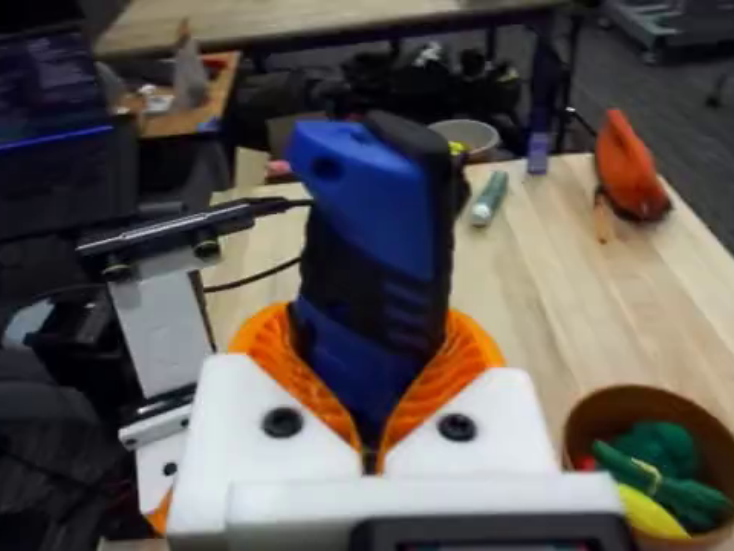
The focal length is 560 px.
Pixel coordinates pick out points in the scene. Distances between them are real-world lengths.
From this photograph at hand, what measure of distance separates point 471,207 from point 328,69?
2.640 m

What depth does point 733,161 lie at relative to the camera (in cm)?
258.5

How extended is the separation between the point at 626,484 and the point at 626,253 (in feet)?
1.384

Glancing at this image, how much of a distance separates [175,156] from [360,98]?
62.34 inches

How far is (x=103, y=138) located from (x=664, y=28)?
3.580 meters

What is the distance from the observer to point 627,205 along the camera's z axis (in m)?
0.832

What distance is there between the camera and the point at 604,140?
0.935 meters

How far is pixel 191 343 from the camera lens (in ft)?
1.370

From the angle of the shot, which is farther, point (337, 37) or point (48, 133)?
point (337, 37)

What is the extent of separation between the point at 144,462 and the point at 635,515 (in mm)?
367

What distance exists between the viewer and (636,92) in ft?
10.561

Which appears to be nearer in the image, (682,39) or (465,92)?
(465,92)

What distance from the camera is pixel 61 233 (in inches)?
39.92

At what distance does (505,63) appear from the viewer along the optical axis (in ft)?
8.758

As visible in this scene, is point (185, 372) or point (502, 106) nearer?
point (185, 372)

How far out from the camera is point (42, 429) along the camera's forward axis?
66.92 inches

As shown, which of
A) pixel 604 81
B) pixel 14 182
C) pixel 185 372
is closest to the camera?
pixel 185 372

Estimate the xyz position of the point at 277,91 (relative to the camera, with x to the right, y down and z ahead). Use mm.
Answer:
(-462, -953, 2869)

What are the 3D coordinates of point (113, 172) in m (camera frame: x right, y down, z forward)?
(-0.488, -0.200, 1.068)

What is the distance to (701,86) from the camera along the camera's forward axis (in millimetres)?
3198

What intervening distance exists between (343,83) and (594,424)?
2.724 m

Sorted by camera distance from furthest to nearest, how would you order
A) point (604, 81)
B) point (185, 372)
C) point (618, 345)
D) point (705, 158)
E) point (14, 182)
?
point (604, 81) > point (705, 158) > point (14, 182) > point (618, 345) > point (185, 372)

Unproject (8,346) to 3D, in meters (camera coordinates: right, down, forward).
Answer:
(-0.304, 0.060, 0.470)
